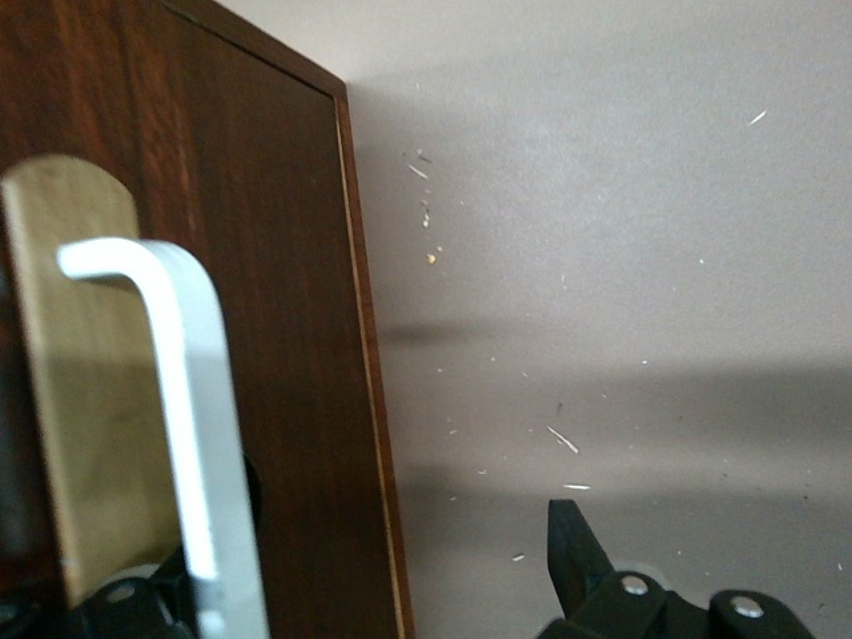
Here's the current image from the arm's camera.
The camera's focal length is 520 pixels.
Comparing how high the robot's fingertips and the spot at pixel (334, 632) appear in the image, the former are higher.
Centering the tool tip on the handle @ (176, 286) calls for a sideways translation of 4 cm to the left.
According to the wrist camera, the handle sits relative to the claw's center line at 7 cm up.
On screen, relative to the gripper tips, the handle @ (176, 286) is higher.
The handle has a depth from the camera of 11 cm.
